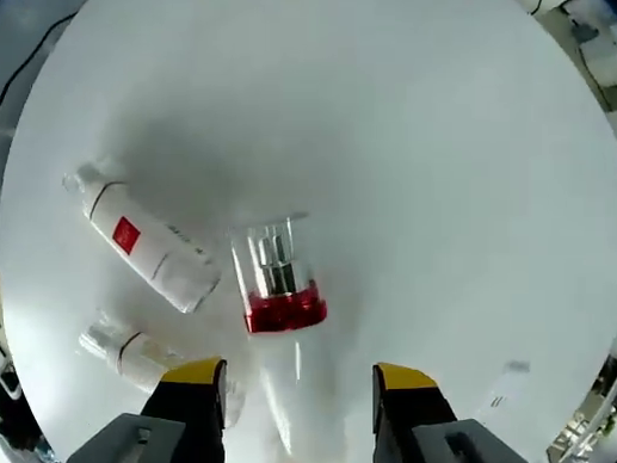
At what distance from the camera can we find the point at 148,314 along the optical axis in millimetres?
132

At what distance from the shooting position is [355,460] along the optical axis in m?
0.15

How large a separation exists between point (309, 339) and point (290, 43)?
0.591 ft

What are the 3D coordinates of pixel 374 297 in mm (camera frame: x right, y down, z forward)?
(38, 38, 139)

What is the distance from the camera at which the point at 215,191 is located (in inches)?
5.07

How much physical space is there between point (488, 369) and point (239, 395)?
204 mm

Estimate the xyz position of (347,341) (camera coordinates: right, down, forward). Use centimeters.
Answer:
(2.4, 6.6, 14.1)

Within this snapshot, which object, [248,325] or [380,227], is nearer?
[248,325]

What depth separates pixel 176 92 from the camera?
12.2cm

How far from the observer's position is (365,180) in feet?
0.44

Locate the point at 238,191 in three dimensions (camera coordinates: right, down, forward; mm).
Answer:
(-37, -22, 130)

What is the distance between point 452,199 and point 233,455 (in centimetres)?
26.2

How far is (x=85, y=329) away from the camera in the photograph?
0.424ft

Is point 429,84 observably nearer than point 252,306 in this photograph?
No

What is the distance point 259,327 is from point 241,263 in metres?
0.04

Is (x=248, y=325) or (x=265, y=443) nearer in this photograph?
(x=248, y=325)

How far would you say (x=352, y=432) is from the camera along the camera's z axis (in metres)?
0.15

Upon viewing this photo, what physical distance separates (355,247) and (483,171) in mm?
106

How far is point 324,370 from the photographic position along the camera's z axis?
14.1cm

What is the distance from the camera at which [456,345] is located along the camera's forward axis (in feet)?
0.48

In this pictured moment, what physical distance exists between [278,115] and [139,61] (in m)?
0.12
